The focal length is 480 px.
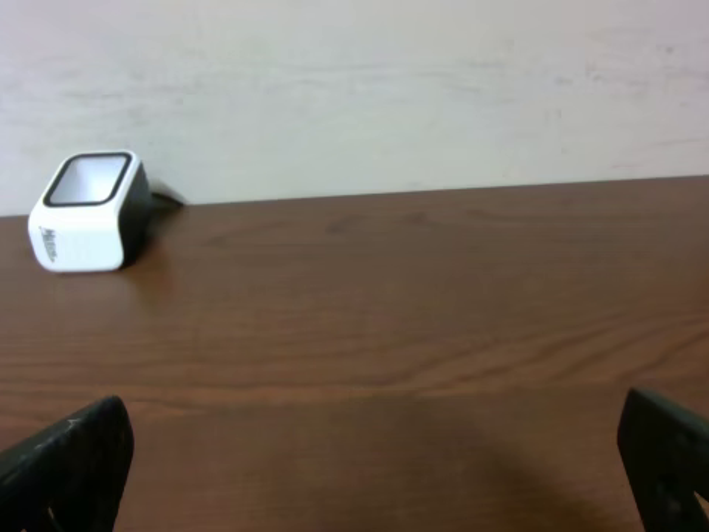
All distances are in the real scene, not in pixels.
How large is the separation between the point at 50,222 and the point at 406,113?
1.261 ft

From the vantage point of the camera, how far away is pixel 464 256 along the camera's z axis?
0.472 metres

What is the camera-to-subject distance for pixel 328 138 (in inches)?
22.36

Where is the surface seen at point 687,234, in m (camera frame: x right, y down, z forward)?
(0.351, -0.034, 0.491)

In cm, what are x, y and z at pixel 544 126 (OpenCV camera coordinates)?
(23.0, -16.9, 57.1)

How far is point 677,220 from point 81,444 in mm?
600

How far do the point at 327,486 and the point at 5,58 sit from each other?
0.550m

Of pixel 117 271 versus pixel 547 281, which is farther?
pixel 117 271

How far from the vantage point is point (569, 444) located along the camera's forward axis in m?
0.282

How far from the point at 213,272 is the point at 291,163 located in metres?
0.185

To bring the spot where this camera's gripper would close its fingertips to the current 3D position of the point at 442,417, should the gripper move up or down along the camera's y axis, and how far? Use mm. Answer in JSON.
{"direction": "down", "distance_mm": 62}

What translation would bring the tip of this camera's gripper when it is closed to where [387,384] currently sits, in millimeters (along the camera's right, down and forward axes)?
(21, 48, 236)

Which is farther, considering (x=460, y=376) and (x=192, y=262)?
(x=192, y=262)

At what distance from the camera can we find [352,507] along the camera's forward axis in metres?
0.256

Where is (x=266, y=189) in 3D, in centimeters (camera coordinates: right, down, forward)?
(-10.8, -9.5, 59.9)

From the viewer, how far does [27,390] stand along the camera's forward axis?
0.343 meters

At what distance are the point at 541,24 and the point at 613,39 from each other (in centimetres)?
8.7

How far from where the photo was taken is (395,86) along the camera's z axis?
21.27 inches

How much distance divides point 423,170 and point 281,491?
0.428 meters

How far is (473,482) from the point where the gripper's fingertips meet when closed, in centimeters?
20.1

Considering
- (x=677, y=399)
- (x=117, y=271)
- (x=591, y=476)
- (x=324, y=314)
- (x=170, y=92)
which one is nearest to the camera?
(x=591, y=476)

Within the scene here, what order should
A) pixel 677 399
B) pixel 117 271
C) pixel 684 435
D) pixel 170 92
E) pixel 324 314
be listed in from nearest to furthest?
pixel 684 435 → pixel 677 399 → pixel 324 314 → pixel 117 271 → pixel 170 92

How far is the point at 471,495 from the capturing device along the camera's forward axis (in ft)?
0.846

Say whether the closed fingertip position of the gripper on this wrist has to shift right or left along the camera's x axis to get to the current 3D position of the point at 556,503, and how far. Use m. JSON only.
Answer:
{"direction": "right", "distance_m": 0.105}

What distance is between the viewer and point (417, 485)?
0.265m

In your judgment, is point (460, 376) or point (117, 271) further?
point (117, 271)

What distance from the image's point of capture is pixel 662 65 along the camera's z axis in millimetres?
539
